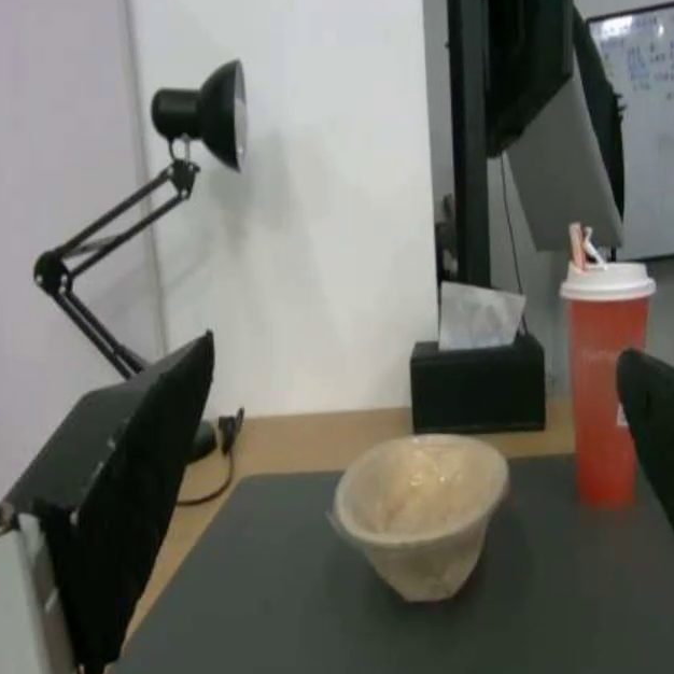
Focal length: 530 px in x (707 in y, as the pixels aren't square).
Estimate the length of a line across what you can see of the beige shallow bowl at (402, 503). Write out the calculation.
Actual size ≈ 14.0 cm
Edge pixels: (341, 478), (484, 537)
Size in pixels = √((484 − 341)² + (537 − 478)²) = 155 px
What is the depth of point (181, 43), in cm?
94.3
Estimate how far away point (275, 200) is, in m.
0.962
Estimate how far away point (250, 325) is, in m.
0.994
